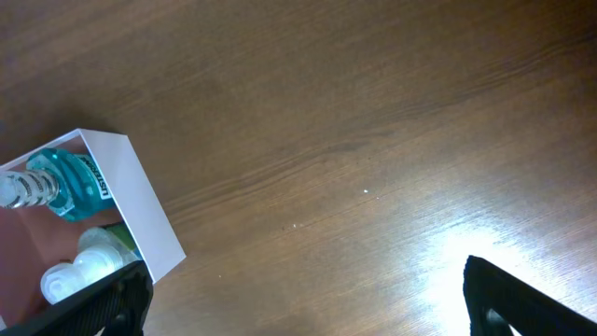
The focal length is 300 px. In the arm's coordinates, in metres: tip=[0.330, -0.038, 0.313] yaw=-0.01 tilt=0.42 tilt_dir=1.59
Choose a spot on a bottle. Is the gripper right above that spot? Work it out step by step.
Bottle: pixel (61, 183)
Spot straight below the gripper: (299, 190)
Offset right in the picture ≈ -0.226 m
Offset up in the picture ≈ 0.017 m
Picture right, in the arm's axes = (cos(yaw), sin(yaw)) = (cos(-0.01), sin(-0.01)) = (1.000, -0.010)
Picture up, in the arm's axes = (-sin(yaw), cos(yaw)) = (0.010, 1.000)
Move = offset right × picture right + offset up × picture up = -0.226 × (1.000, -0.010) + 0.017 × (0.010, 1.000) = (-0.226, 0.019) m
New position = tip + move = (0.330, -0.038) + (-0.226, 0.019) = (0.104, -0.019) m
Distance to move = √((-0.226)² + 0.019²) = 0.227 m
Lined up (within 0.02 m)? 0.227 ≥ 0.02, so no
